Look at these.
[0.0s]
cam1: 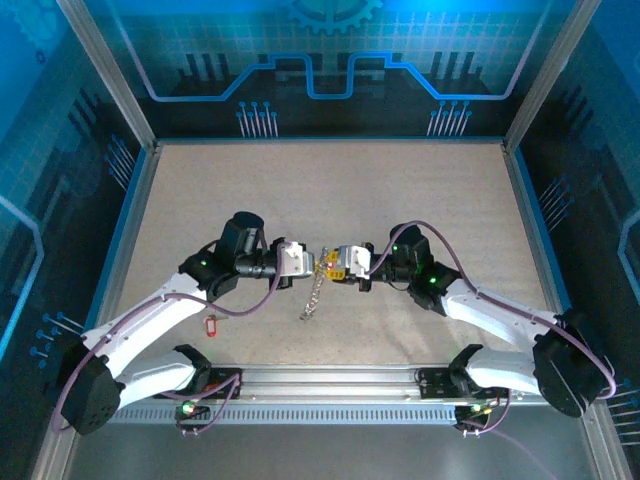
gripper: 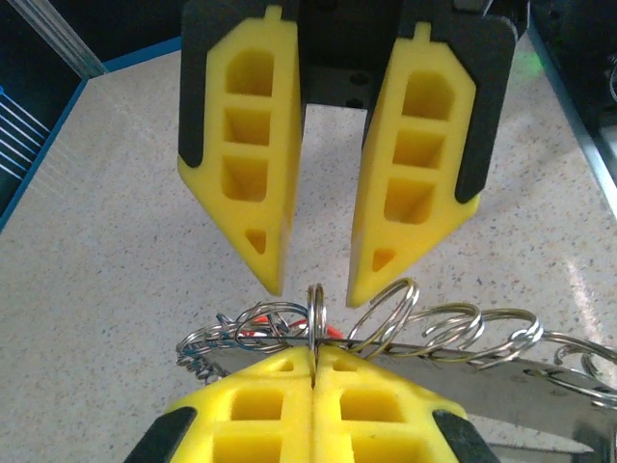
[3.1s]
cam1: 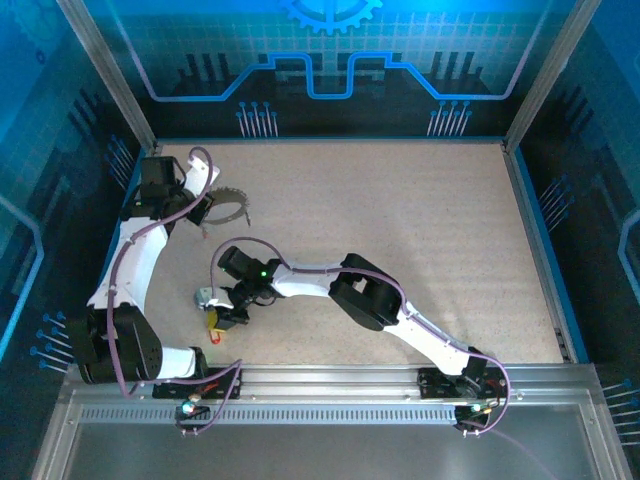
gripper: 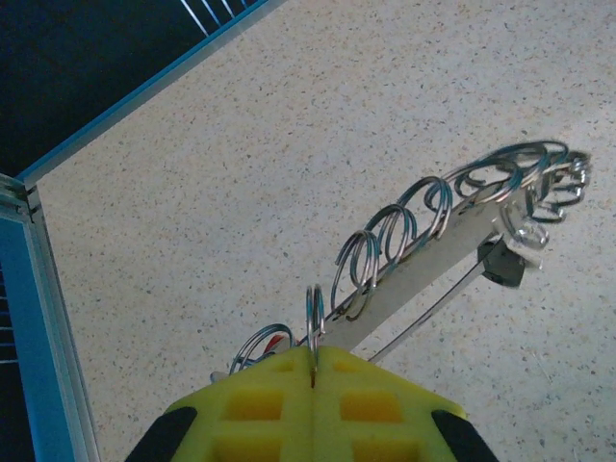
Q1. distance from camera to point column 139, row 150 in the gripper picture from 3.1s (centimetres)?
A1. Around 40.1cm

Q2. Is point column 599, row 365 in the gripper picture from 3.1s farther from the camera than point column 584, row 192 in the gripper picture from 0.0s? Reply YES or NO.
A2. NO

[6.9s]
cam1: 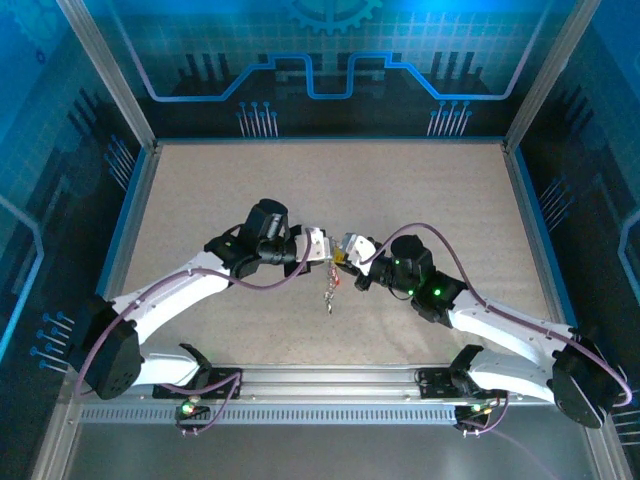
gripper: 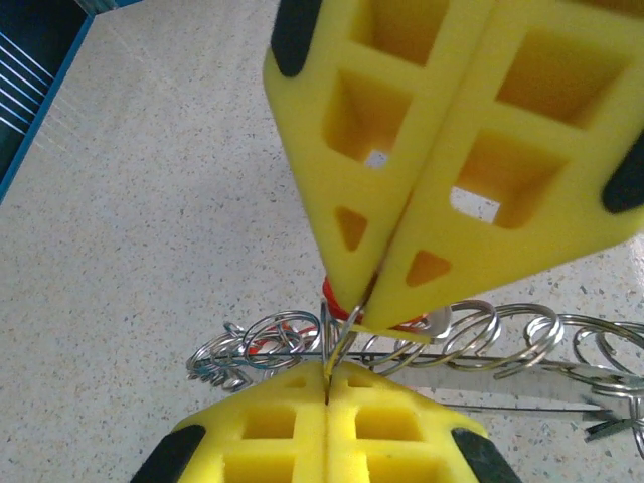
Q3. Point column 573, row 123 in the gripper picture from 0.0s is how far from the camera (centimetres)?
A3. Around 32.1cm

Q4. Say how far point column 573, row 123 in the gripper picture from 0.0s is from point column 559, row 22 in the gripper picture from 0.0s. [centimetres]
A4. Around 12.6cm

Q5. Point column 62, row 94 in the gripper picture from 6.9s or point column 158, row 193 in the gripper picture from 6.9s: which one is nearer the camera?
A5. Point column 158, row 193 in the gripper picture from 6.9s

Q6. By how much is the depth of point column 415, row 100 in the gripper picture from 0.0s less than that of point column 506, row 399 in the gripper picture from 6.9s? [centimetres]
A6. 13.5cm

